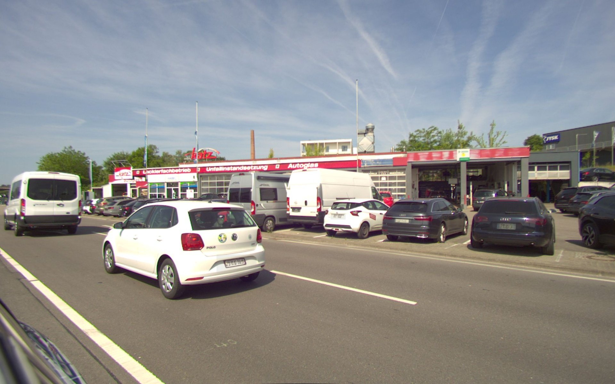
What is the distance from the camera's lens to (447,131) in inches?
1930

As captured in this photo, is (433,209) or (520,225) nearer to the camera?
(520,225)

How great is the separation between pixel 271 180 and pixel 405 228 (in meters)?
6.87

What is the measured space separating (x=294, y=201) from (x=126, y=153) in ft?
224

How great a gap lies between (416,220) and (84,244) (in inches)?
430

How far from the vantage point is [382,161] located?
99.6 ft

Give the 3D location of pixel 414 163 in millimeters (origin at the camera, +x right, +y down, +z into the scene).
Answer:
(10381, -2496, 29532)

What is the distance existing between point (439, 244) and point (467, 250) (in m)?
1.12

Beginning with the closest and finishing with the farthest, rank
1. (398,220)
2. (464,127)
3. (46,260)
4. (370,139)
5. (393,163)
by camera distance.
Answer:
1. (46,260)
2. (398,220)
3. (393,163)
4. (370,139)
5. (464,127)

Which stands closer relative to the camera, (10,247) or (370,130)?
(10,247)

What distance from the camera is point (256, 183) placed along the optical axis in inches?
556

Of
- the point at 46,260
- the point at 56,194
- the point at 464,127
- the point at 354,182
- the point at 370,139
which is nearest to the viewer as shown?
the point at 46,260

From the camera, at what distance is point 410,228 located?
9944 mm

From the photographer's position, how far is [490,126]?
45908mm

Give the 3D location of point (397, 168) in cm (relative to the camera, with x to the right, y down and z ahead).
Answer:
(888, -202, 2999)

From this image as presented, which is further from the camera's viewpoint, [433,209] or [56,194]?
[56,194]

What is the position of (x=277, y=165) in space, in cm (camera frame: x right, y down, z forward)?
(-264, -263, 3405)

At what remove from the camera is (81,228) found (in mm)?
12199

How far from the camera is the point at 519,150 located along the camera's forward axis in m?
26.7

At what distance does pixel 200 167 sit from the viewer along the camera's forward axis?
37.2m

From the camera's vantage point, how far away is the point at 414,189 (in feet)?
114

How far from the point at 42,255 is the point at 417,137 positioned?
46587 millimetres

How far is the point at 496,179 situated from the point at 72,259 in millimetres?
40534
